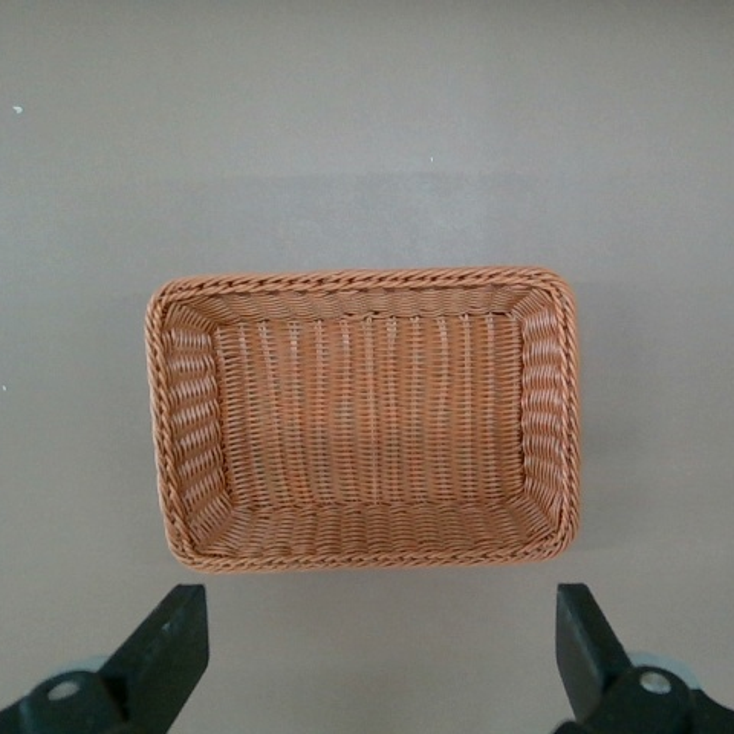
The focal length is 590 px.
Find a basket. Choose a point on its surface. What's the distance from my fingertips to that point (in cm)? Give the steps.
Where the fingertips would meet: at (383, 597), depth ≈ 16.4 cm
Basket: at (352, 416), depth ≈ 53.4 cm
Ahead = object depth - fingertip depth = 53.4 - 16.4 = 37.0 cm
Right of the fingertips ≈ -5.1 cm
Down from the fingertips ≈ -2.4 cm
Total distance = √(ahead² + right² + down²) = √(37.0² + (-5.1)² + (-2.4)²) = 37.4 cm
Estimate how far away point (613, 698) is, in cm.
10.2
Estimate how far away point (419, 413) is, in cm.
53.6
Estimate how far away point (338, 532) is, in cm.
51.6
